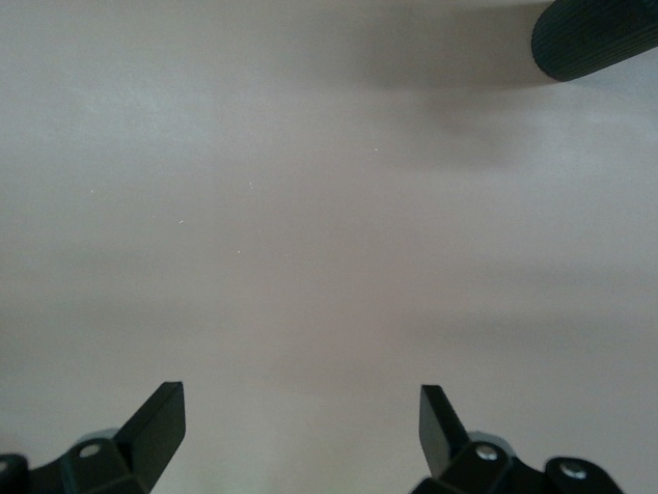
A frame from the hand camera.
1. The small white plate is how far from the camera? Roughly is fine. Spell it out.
No small white plate in view.
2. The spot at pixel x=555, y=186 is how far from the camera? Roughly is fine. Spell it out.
Fifty-two centimetres.
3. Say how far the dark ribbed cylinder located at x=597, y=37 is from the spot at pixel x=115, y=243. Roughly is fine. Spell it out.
Sixty-one centimetres.
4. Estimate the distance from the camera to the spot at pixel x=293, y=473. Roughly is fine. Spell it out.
Sixty-three centimetres.
